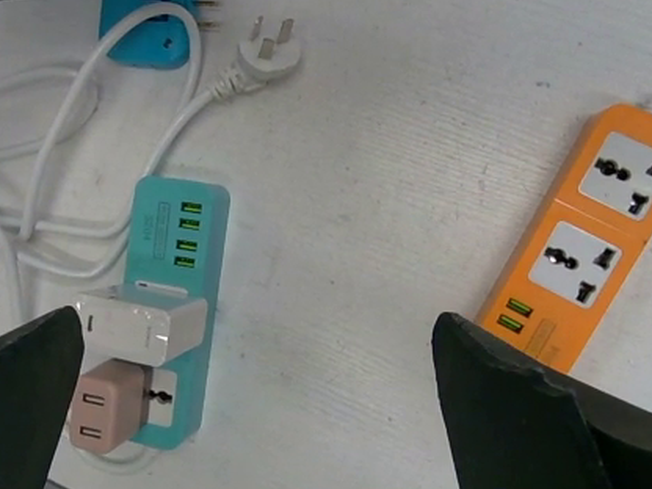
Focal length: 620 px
Estimate depth: the surface at (300, 383). Use centimeters. Number only.
37.1
What's the range from the camera to the surface at (423, 270) in centimeters? Number only.
35.8
need distance the surface at (14, 293) to the surface at (300, 383)
Use centimeters. Number only.
19.3
What's the range from the camera to the surface at (14, 293) in centimeters? Number only.
38.2
I'm checking: the surface at (220, 477) further than 20 centimeters from the camera? (yes/no)
yes
How much is the distance from the surface at (80, 104) to the surface at (220, 477) in centimeters? Number only.
25.5
So how far away from us is the surface at (80, 104) in this picture in centimeters? Number only.
38.6
Less than 10 centimeters from the camera: is that where the surface at (615, 312) is? (yes/no)
no
